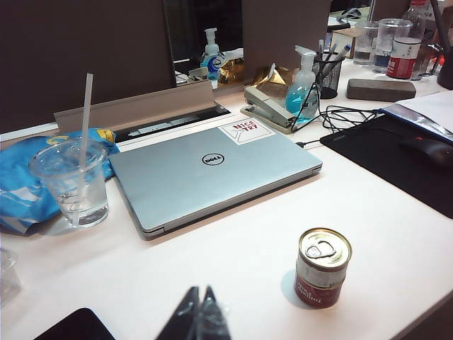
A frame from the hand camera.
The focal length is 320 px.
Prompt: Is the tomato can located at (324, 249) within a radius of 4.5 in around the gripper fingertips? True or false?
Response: false

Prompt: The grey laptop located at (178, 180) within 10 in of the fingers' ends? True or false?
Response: false

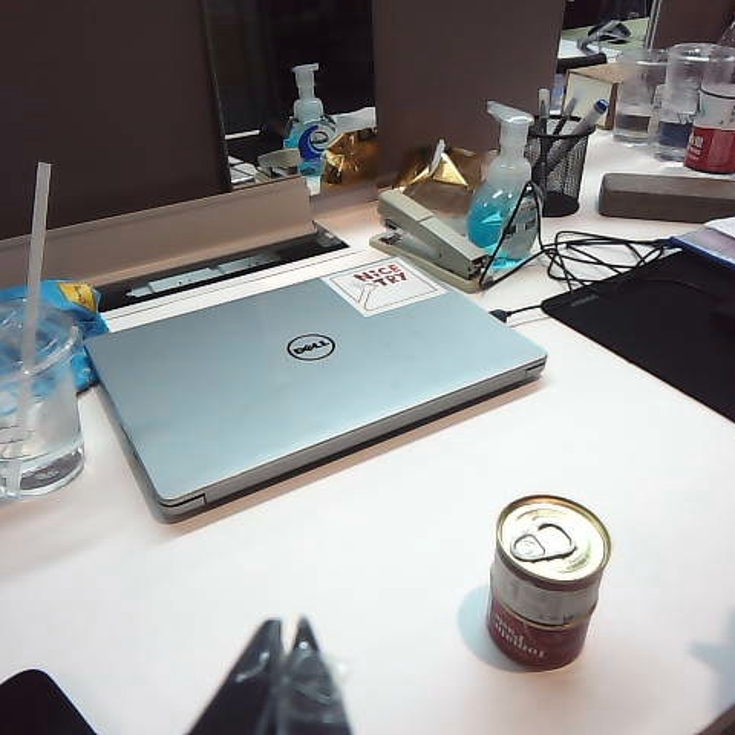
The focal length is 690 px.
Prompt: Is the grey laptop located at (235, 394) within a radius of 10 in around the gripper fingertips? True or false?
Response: false

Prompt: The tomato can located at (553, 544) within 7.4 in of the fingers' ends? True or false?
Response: false

